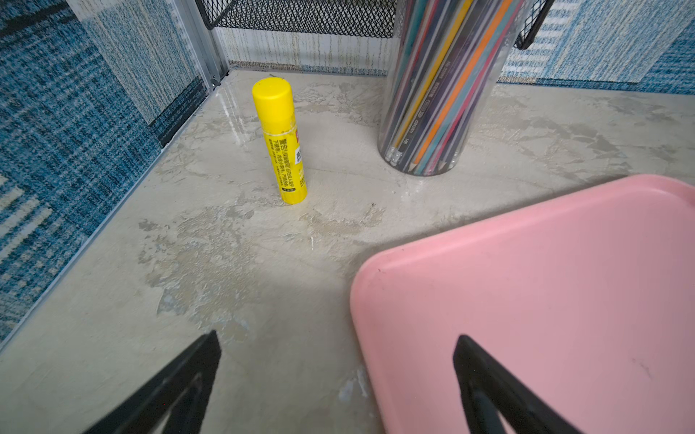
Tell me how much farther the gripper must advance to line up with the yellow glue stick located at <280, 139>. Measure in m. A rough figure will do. 0.11 m
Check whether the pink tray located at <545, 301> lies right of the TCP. yep
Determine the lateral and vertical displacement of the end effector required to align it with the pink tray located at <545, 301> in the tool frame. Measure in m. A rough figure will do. right by 0.14 m, then down by 0.04 m
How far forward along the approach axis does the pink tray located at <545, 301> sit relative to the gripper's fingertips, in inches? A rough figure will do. 2 in
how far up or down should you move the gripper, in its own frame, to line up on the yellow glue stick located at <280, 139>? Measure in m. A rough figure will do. up by 0.05 m
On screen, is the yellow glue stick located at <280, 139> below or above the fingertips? above
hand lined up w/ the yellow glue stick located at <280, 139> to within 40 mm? nope
